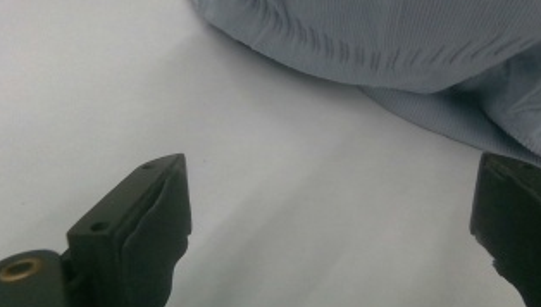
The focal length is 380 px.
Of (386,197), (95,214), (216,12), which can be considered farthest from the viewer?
(216,12)

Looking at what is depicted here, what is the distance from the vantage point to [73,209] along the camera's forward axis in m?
0.14

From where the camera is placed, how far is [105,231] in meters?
0.07

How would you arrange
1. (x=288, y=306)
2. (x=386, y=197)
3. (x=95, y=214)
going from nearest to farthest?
1. (x=95, y=214)
2. (x=288, y=306)
3. (x=386, y=197)

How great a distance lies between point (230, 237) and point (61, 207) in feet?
0.20

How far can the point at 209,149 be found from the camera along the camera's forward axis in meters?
0.15

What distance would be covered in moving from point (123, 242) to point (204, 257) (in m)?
0.07

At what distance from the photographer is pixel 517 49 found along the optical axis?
118 millimetres

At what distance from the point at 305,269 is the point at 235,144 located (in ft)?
0.19

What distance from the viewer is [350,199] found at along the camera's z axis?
5.75 inches

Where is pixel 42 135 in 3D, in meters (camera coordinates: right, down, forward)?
(-0.087, -0.007, 0.148)

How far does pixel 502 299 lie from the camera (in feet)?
0.43

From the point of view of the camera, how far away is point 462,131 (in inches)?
6.53

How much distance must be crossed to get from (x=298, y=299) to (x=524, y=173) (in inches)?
3.15

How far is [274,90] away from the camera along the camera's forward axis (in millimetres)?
168

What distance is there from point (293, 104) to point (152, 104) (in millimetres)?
60

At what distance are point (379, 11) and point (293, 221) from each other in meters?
0.08

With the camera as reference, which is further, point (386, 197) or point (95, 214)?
point (386, 197)

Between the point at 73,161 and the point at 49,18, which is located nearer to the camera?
the point at 73,161

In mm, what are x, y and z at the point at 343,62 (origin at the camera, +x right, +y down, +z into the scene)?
(29, -36, 147)

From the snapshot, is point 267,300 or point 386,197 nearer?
point 267,300

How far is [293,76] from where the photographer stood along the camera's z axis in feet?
0.57

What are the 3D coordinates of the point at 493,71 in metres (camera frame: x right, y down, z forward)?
(0.092, -0.034, 0.147)
